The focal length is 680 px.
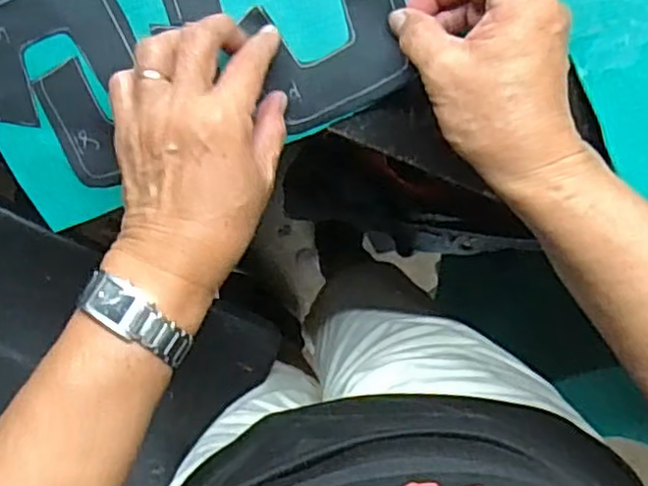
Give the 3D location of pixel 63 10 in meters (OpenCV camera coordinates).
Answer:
(-0.149, -0.133, 0.358)

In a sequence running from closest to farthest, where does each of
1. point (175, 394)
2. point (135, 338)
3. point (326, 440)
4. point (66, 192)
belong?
1. point (135, 338)
2. point (326, 440)
3. point (66, 192)
4. point (175, 394)

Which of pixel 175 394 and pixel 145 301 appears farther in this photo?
pixel 175 394

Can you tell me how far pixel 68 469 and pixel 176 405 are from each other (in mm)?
372

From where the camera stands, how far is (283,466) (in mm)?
340

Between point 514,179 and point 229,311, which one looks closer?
point 514,179

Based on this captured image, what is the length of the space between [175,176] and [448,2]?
0.176 meters

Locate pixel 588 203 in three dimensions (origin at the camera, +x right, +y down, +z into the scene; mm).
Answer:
(112, -19, 323)

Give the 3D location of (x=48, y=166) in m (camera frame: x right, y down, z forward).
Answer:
(-0.166, -0.045, 0.383)

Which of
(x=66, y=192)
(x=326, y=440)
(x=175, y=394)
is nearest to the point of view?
(x=326, y=440)

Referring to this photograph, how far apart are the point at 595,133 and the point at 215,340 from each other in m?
0.387

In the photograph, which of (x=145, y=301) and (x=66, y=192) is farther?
(x=66, y=192)

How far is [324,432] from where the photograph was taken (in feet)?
1.178

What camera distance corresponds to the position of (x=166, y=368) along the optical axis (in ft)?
1.044

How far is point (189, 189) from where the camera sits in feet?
1.038

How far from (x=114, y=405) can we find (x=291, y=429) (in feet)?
0.346

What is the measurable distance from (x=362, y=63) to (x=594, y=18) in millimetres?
128

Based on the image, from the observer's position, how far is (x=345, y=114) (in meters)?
0.398

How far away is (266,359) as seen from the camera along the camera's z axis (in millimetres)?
674

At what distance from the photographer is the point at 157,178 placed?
0.319 meters

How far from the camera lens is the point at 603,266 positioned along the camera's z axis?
324 millimetres

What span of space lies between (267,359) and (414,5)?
1.313ft

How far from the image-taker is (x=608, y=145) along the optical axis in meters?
0.417
